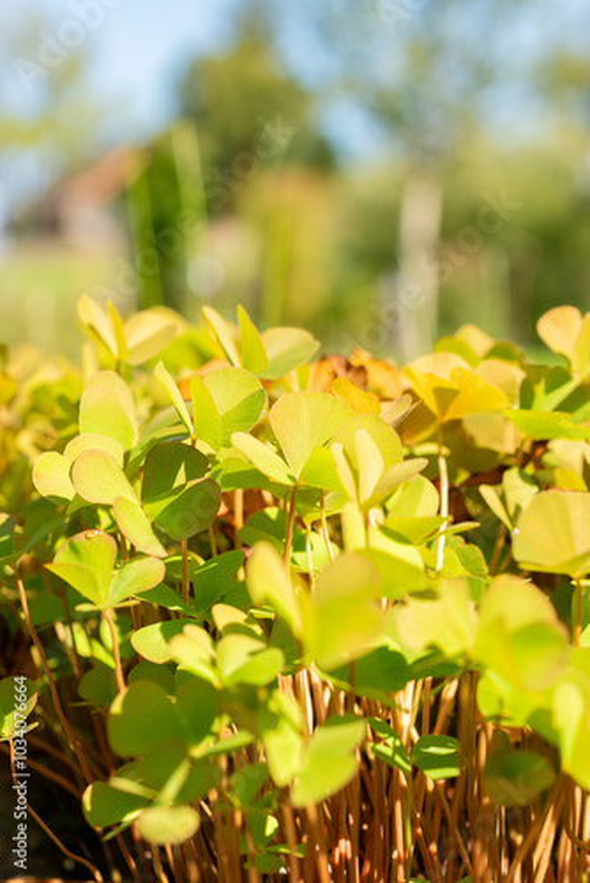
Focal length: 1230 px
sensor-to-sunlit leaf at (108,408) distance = 29.6 cm
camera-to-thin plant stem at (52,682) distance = 28.2 cm
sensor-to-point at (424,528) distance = 25.9 cm
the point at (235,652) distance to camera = 23.4 cm
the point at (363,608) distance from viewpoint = 21.5 cm
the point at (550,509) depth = 24.6 cm
